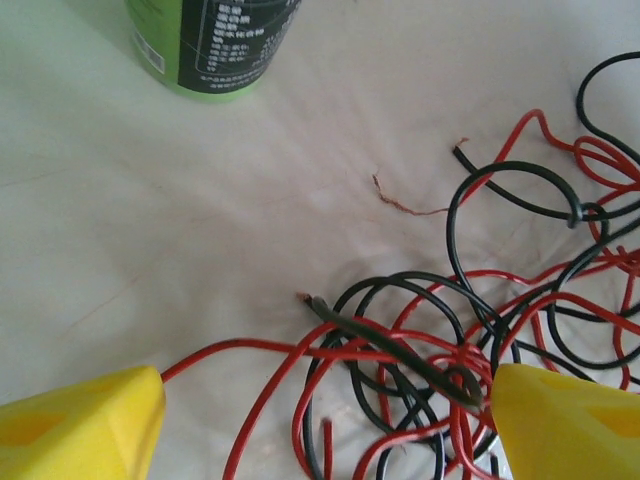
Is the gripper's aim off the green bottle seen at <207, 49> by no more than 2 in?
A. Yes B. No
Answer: B.
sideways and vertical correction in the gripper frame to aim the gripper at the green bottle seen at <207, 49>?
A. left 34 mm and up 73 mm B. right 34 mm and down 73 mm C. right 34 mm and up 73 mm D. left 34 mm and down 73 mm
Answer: A.
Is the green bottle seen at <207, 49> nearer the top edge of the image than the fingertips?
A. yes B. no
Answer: A.
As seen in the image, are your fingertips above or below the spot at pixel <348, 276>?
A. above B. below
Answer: B.
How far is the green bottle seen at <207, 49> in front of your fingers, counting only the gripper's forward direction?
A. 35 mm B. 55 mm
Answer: B.
